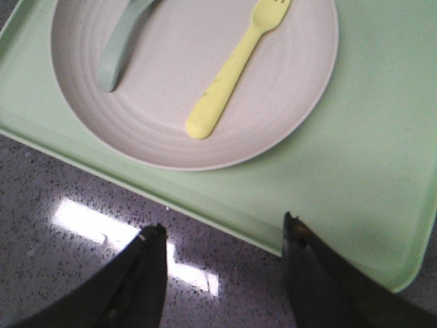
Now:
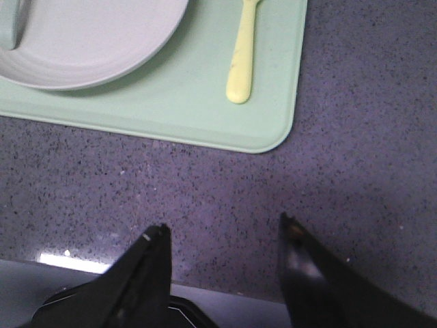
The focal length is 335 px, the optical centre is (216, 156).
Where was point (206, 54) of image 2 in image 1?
[325, 146]
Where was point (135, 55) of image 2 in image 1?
[244, 132]
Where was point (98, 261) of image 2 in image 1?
out of view
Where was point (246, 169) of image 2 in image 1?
hidden
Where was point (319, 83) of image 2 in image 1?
out of view
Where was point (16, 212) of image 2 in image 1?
hidden
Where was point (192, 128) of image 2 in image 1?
hidden
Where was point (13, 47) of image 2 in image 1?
[111, 89]
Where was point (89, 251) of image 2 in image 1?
out of view
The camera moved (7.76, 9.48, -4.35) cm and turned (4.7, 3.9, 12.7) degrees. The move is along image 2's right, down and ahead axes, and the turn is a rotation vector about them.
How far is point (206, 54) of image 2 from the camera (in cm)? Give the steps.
In image 1: (325, 146)
Lens distortion: small
Corrected for the turn = (325, 146) rotated by (-4.7, -3.9, -12.7) degrees = (299, 152)
Shift in y = 152 - 54 = 98 px
Pixels from centre = 152 - 156 = -4 px
Depth = (focal length × move down - pixels from centre × move ahead) / shift = (335 × 9.48 - (-4) × (-4.35)) / 98 = (3175.8 - 17.4) / 98 = 3158.4 / 98 = 32.2 cm
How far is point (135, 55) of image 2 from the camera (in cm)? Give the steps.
In image 1: (244, 132)
Lens distortion: small
Corrected for the turn = (244, 132) rotated by (-4.7, -3.9, -12.7) degrees = (218, 156)
Shift in y = 156 - 55 = 101 px
Pixels from centre = 156 - 156 = 0 px
Depth = (focal length × move down - pixels from centre × move ahead) / shift = (335 × 9.48 - 0 × (-4.35)) / 101 = (3175.8 - 0) / 101 = 3175.8 / 101 = 31.4 cm
